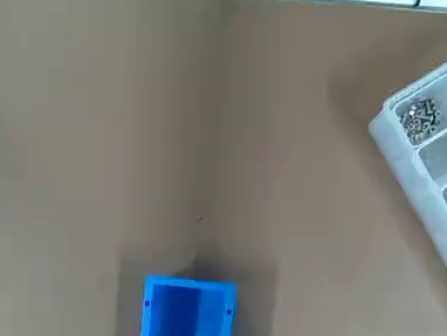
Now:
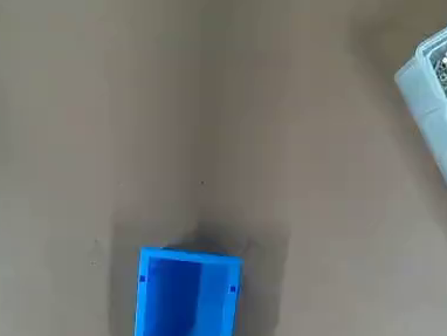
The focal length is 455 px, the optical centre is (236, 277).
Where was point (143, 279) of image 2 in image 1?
[147, 303]
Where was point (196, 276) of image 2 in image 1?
[195, 301]
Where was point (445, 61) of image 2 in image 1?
[411, 113]
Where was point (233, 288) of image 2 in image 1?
[229, 311]
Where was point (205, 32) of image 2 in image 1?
[203, 90]
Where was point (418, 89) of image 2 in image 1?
[388, 137]
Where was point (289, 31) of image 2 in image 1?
[276, 88]
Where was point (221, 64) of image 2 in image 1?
[218, 117]
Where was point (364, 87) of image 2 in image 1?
[342, 135]
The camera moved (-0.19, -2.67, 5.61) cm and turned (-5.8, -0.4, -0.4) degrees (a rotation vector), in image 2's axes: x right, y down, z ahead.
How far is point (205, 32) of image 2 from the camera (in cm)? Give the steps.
In image 1: (203, 90)
Lens distortion: small
Without the rotation = (203, 90) rotated by (5.8, 0.4, 0.4) degrees = (206, 34)
Disparity in y = 34 - 32 = 2 px, too small to triangulate
Estimated depth ~ 52.8 cm
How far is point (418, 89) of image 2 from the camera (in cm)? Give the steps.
In image 1: (388, 137)
Lens distortion: small
Without the rotation = (388, 137) rotated by (5.8, 0.4, 0.4) degrees = (398, 86)
Disparity in x = 398 - 418 = -20 px
Pixels from centre = 398 - 236 = 162 px
Depth = (focal length * move right - pixels from centre * move ahead) / disparity = (455 * (-0.19) - 162 * 5.61) / (-20) = (-86.45 - 908.82) / (-20) = -995.27 / (-20) = 49.8 cm
